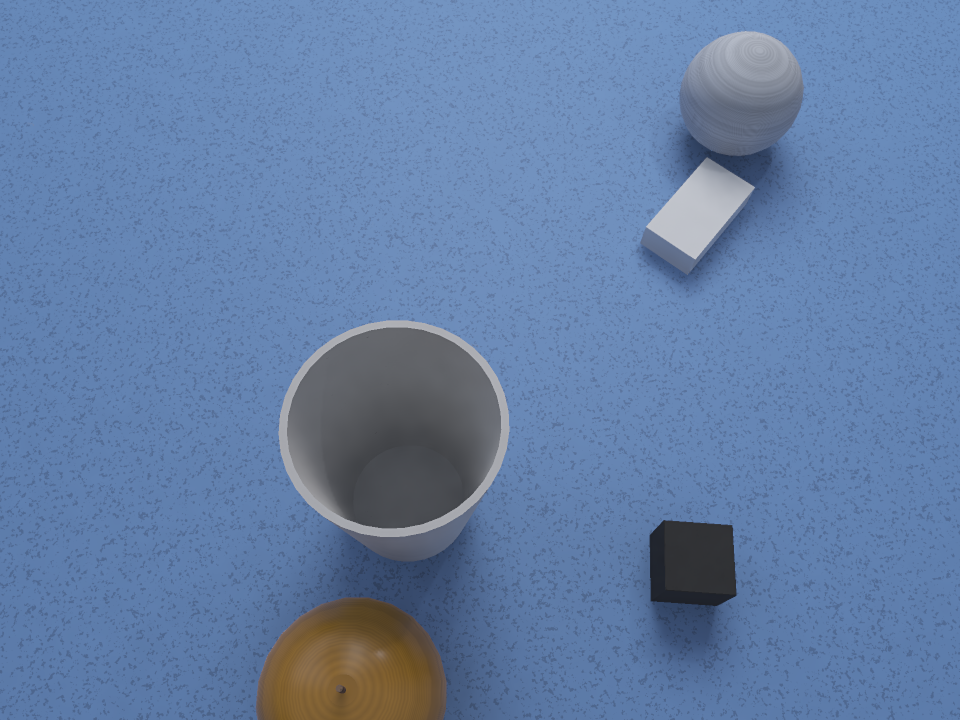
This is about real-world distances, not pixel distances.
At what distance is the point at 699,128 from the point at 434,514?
256 millimetres

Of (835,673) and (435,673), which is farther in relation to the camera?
(835,673)

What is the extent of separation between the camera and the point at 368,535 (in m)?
0.296

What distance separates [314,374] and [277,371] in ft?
0.389

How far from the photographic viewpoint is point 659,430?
1.407ft

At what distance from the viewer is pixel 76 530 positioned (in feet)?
1.313

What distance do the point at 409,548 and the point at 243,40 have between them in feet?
1.162

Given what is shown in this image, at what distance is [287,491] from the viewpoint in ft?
1.347

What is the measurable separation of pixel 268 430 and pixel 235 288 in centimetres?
8.5

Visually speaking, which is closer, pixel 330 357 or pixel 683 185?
pixel 330 357

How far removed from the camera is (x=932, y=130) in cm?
51.3

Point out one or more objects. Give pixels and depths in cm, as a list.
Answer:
- block [696, 215]: 46.3 cm
- cup [395, 435]: 40.7 cm

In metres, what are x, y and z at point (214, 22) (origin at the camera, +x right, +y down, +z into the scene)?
(-0.167, -0.212, 0.533)

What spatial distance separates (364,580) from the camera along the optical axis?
394mm

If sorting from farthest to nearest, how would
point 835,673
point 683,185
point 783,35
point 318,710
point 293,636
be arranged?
point 783,35 > point 683,185 > point 835,673 > point 293,636 > point 318,710

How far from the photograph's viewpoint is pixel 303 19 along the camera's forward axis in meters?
0.536

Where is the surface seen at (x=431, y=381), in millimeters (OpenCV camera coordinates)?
(-21, 9, 360)

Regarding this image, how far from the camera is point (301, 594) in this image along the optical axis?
0.391 metres
